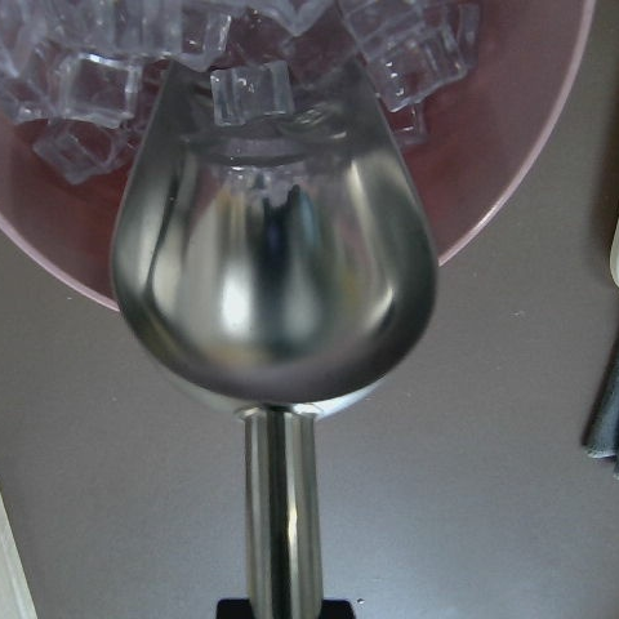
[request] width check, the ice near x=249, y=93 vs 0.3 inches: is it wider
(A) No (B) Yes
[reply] B
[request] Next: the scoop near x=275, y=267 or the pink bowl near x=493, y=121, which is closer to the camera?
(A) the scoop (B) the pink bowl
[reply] A
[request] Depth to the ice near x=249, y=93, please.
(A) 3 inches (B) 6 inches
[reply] B
